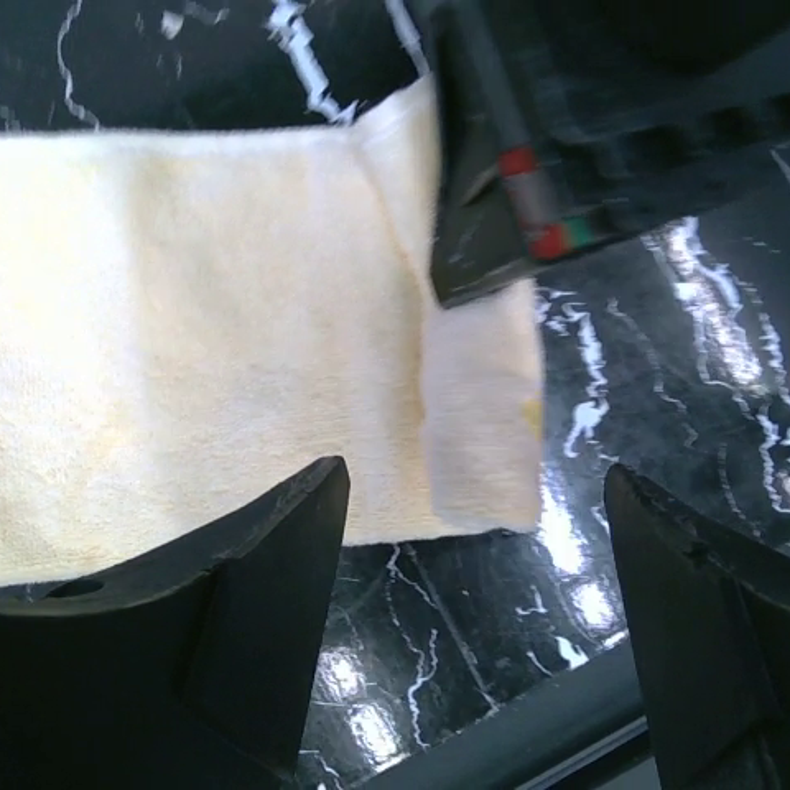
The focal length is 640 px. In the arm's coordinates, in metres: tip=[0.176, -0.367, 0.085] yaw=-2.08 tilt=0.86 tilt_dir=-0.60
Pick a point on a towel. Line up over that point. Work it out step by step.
Towel: at (198, 313)
Spot straight below the gripper: (458, 461)
Gap right in the picture ~ -0.084 m
Gap up in the picture ~ 0.045 m
Picture right, in the arm's axes = (cos(yaw), sin(yaw)) = (cos(-2.08), sin(-2.08)) = (-0.487, -0.873)
Picture up, in the arm's axes = (-sin(yaw), cos(yaw)) = (0.873, -0.487)
Move = gap right * picture right + gap up * picture up = -0.084 * (-0.487, -0.873) + 0.045 * (0.873, -0.487) = (0.080, 0.051) m
Goal = tip + move = (0.176, -0.367) + (0.080, 0.051) = (0.256, -0.316) m
Length of the move = sqrt(0.080**2 + 0.051**2) = 0.095 m
Lined up to begin with (within 0.02 m)? 0.095 >= 0.02, so no
